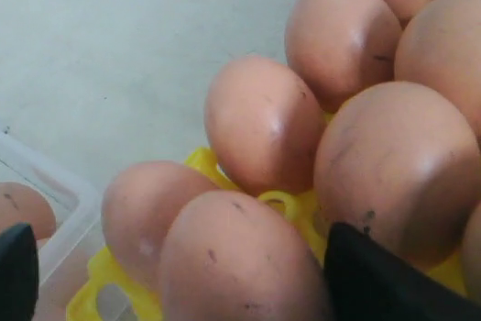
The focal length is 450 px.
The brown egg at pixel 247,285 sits 0.032 metres from the gripper's fingertips.
